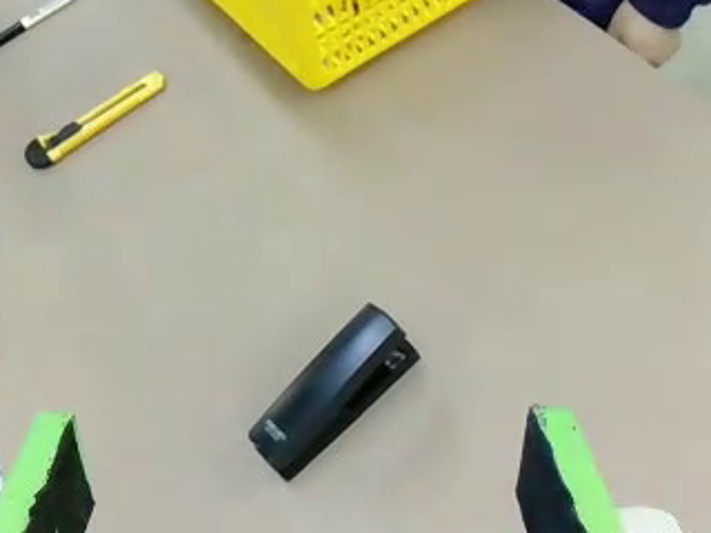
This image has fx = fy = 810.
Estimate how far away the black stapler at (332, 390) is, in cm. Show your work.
Physical size ≈ 11.3 cm
Endpoints: (265, 458), (397, 326)
Apparent size = √((397 - 265)² + (458 - 326)²) = 187 px
Depth = focal length · physical size / apparent size = 810 · 11.3 / 187 = 48.9 cm
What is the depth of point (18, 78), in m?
0.791
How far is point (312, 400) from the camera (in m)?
0.466
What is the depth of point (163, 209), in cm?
64.0
